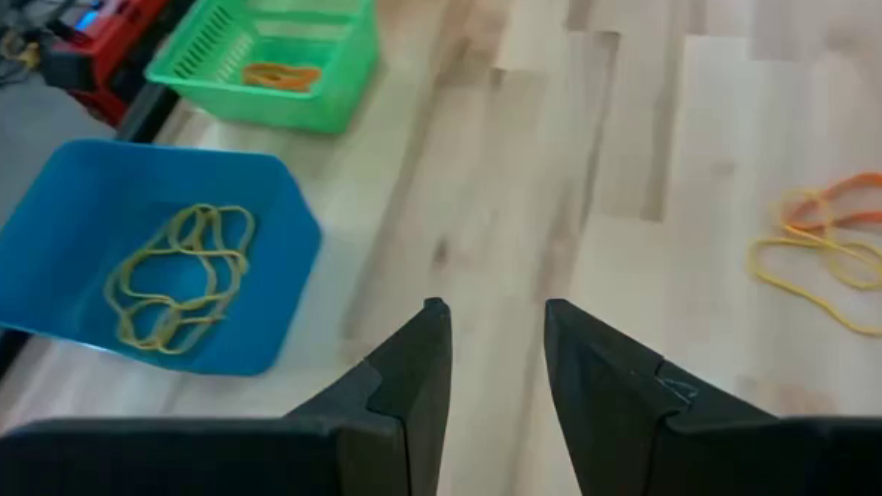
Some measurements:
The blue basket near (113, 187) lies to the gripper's left.
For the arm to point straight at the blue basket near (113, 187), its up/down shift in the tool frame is 0.030 m down.
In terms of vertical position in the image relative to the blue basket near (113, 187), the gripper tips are further down.
